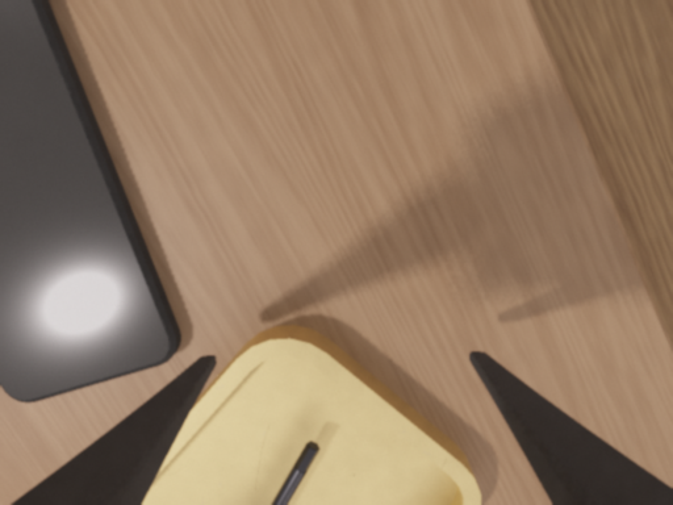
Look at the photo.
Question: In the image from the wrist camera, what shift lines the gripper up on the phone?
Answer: 9.2cm to the left, 3.9cm up

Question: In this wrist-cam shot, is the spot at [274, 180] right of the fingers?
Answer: no

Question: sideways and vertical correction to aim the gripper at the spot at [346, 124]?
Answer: 0.1cm to the right, 7.4cm up

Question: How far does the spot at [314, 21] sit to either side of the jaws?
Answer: 0.9cm to the left

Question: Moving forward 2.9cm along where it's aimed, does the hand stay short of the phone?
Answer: no

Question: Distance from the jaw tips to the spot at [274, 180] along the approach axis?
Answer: 2.1cm

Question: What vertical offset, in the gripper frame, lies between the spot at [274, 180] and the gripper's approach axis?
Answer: 5.5cm up

